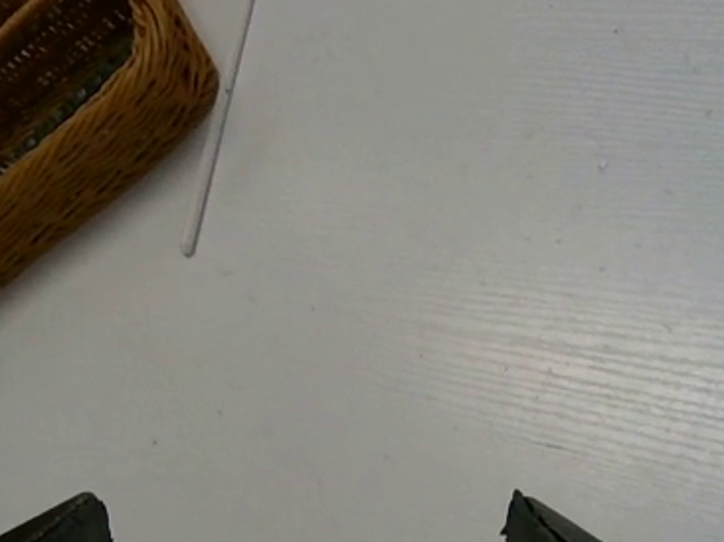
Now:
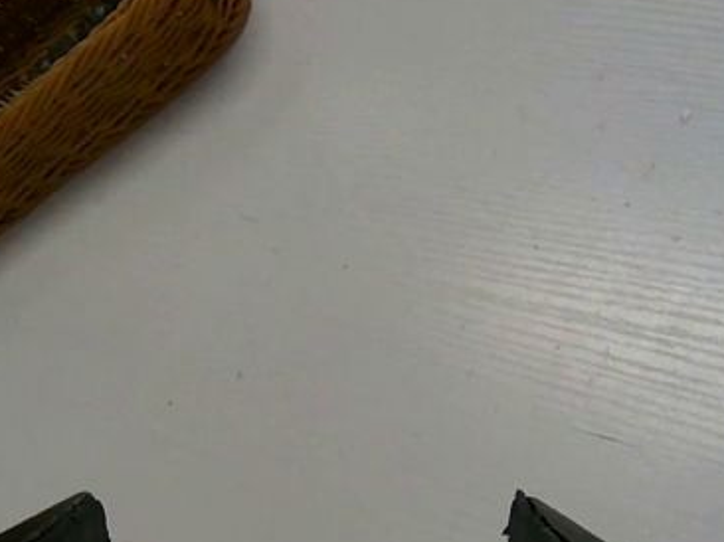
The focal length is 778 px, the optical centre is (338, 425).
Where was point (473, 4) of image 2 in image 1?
[416, 78]
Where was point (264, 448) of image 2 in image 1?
[244, 478]
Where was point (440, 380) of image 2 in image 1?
[402, 406]
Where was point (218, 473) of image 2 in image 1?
[202, 504]
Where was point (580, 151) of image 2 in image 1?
[515, 198]
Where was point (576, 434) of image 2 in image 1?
[527, 445]
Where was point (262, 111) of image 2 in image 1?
[231, 177]
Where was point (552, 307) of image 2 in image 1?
[499, 335]
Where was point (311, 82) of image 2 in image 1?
[275, 149]
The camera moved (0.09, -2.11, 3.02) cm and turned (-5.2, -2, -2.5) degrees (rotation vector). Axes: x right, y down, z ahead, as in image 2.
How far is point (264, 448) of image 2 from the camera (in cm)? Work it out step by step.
In image 1: (244, 478)
Lens distortion: small
Without the rotation = (244, 478) rotated by (5.2, 2, 2.5) degrees = (271, 404)
Shift in y = 404 − 448 = -44 px
Pixels from centre = 404 − 425 = -21 px
Depth = (focal length × move down − pixels from centre × move ahead) ÷ shift = (778 × (-2.11) − (-21) × 3.02) ÷ (-44) = (-1641.58 − (-63.42)) ÷ (-44) = -1578.16 ÷ (-44) = 35.9 cm
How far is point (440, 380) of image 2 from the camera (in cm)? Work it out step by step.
In image 1: (402, 406)
Lens distortion: small
Without the rotation = (402, 406) rotated by (5.2, 2, 2.5) degrees = (432, 338)
Shift in y = 338 − 380 = -42 px
Pixels from centre = 338 − 425 = -87 px
Depth = (focal length × move down − pixels from centre × move ahead) ÷ shift = (778 × (-2.11) − (-87) × 3.02) ÷ (-42) = (-1641.58 − (-262.74)) ÷ (-42) = -1378.84 ÷ (-42) = 32.8 cm
